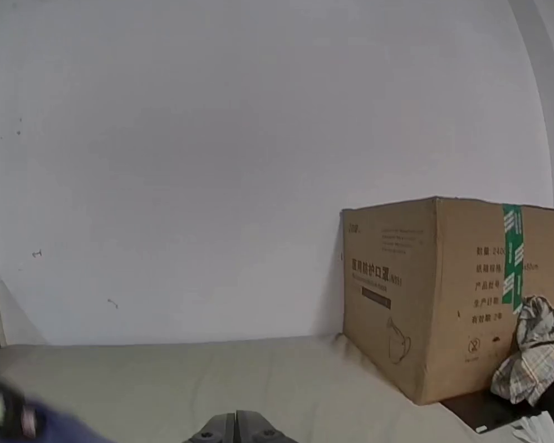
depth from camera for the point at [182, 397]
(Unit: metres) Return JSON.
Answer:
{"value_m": 0.691}
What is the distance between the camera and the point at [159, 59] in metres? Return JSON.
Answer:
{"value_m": 1.153}
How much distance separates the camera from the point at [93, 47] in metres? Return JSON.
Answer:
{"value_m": 1.107}
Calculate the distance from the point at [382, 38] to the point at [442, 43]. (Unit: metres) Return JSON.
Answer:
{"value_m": 0.368}
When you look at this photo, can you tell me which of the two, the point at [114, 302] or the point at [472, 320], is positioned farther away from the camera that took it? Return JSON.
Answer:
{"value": "point at [114, 302]"}
